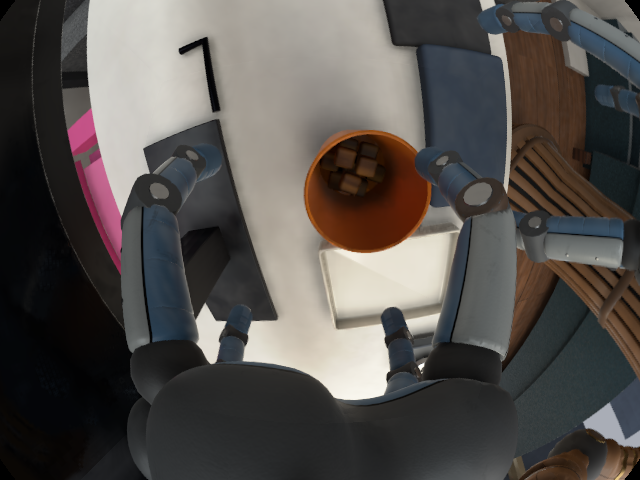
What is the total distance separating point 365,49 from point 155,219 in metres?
0.30

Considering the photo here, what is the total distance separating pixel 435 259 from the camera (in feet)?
1.17

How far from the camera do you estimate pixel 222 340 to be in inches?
6.63

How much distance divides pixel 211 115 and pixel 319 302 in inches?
13.83

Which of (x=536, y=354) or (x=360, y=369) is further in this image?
(x=536, y=354)

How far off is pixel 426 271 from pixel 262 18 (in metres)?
0.46

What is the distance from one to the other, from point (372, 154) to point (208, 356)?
0.62 meters

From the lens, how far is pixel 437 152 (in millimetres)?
114

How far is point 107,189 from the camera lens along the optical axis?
0.43 m

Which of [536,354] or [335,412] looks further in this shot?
[536,354]

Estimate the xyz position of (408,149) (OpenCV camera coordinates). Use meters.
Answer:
(0.066, -0.067, 0.156)

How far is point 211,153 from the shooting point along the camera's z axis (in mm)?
120

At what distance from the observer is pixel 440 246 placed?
1.131ft

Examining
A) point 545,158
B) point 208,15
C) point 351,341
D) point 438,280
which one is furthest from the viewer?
point 545,158

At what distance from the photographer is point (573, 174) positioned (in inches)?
19.40

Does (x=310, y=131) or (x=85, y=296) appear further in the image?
(x=310, y=131)

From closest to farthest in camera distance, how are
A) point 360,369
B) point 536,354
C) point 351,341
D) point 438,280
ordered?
point 438,280 → point 351,341 → point 360,369 → point 536,354

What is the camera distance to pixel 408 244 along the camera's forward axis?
345 mm

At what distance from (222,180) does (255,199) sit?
55 mm

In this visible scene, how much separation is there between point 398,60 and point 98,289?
0.39m

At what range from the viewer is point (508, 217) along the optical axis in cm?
6.2

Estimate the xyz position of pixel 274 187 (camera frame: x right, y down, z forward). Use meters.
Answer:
(-0.063, -0.072, 0.312)

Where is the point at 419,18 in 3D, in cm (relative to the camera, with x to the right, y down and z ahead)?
(12.2, -27.2, 17.5)
